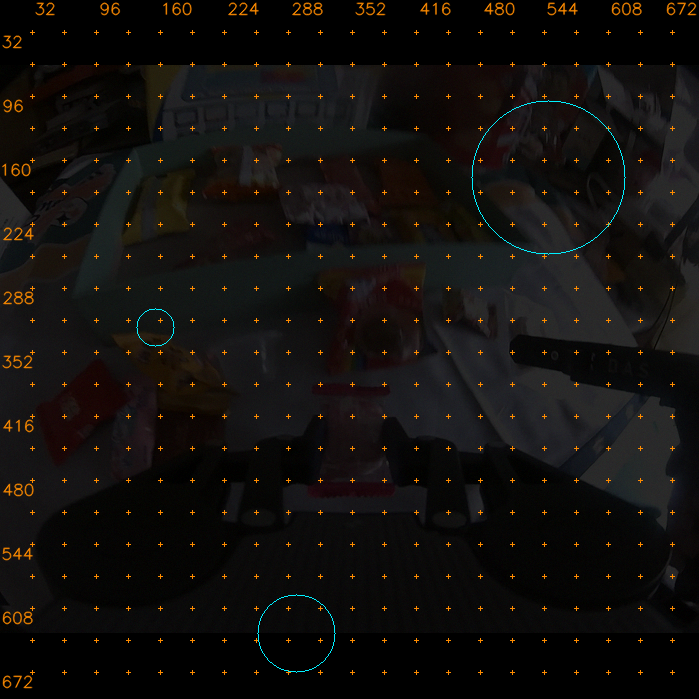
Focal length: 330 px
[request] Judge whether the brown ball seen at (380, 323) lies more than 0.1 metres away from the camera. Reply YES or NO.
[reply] YES
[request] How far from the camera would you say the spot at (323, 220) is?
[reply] Depth: 0.270 metres.
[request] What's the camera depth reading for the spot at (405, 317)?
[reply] It's 0.221 metres away.
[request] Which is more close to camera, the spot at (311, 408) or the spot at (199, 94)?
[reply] Pretty sure it's the spot at (311, 408).
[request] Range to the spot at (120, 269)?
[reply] Somewhere near 0.228 metres.
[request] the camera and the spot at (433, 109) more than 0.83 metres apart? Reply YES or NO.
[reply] NO
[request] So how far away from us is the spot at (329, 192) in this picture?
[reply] I'd estimate 0.284 metres.
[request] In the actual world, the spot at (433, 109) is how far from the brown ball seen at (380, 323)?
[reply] roughly 0.433 metres
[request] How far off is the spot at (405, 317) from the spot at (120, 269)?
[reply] 0.245 metres
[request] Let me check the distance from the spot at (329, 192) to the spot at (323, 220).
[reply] Roughly 0.038 metres in a straight line.
